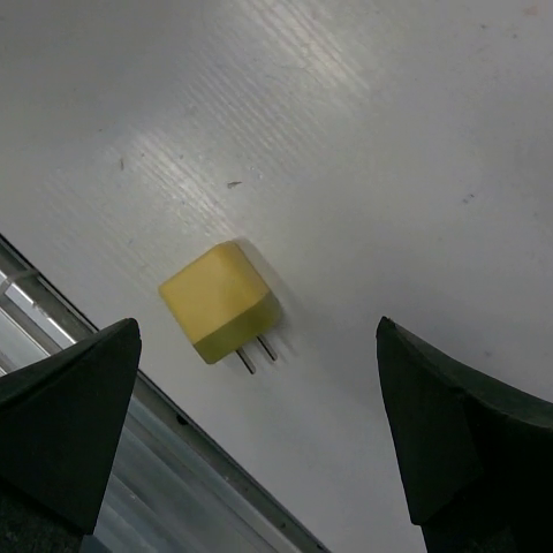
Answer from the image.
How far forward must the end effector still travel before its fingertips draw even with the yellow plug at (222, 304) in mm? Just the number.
37
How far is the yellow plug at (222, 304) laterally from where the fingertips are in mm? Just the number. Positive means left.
+17
